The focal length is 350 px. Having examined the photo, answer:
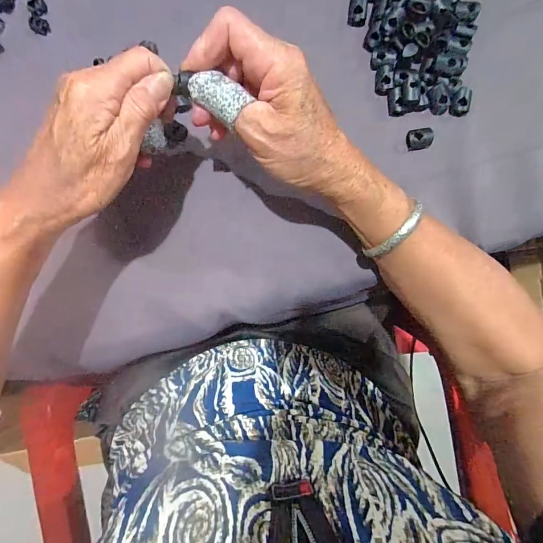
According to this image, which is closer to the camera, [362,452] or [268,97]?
[268,97]

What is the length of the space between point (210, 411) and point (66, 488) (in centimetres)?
18.7

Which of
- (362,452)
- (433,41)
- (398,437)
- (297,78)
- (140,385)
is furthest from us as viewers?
(140,385)

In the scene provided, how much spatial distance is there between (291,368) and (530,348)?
19.1cm

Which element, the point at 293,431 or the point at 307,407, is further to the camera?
the point at 307,407

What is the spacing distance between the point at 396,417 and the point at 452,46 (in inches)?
13.46

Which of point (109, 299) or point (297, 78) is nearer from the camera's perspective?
point (297, 78)

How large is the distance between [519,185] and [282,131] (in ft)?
0.733

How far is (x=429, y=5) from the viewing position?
0.951 ft

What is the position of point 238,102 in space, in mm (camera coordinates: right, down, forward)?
(-20, -102, 209)

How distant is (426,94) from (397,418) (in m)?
0.307

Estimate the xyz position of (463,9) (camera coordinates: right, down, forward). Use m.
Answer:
(0.160, -0.218, 0.291)

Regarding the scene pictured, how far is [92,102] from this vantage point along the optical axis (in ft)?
0.631

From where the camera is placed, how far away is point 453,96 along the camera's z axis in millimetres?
290

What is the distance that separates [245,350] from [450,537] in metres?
0.217

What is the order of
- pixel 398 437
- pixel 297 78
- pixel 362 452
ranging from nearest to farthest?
pixel 297 78
pixel 362 452
pixel 398 437

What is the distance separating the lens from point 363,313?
1.322 ft

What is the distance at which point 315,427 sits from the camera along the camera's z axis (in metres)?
0.271

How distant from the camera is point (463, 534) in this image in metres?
0.191

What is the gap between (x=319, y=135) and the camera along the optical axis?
212mm

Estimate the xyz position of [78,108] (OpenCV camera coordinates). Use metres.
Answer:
(-0.105, -0.088, 0.190)

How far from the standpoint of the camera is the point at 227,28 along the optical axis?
200 millimetres

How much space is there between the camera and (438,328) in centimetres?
27.4
